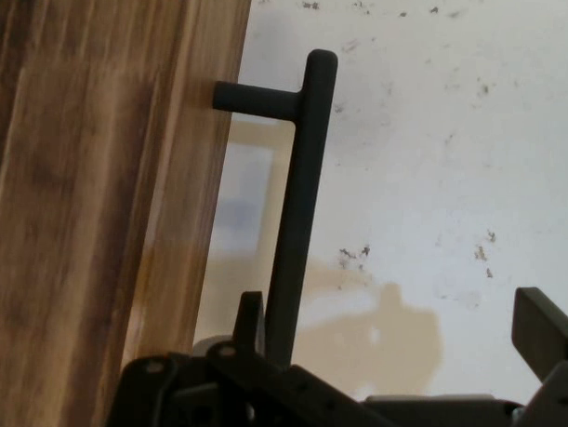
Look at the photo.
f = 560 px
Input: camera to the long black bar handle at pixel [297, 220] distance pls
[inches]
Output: Approximately 9.8in.
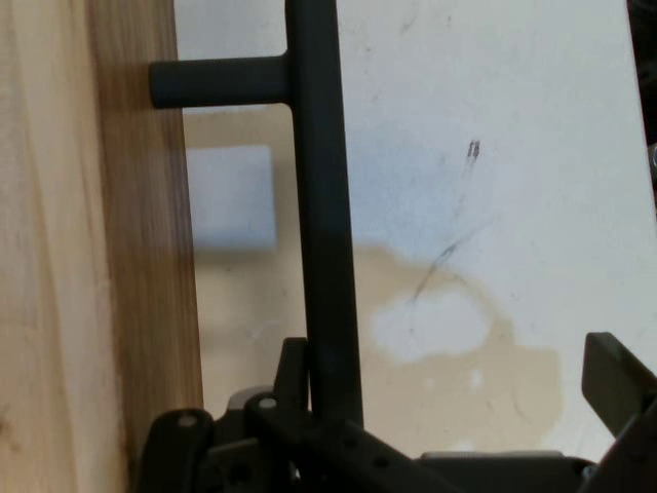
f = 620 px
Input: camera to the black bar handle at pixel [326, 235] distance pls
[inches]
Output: Approximately 6.6in.
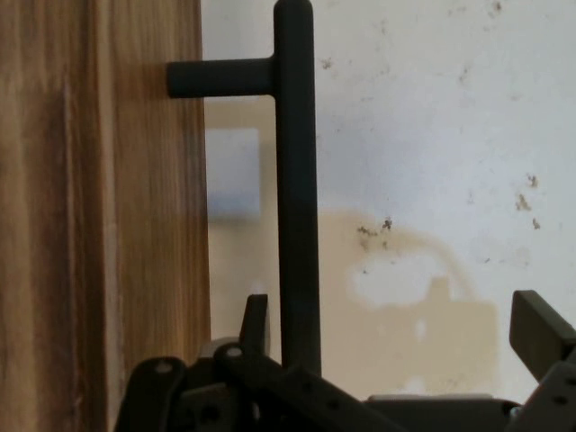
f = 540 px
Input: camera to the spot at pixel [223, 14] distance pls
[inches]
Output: Approximately 10.8in.
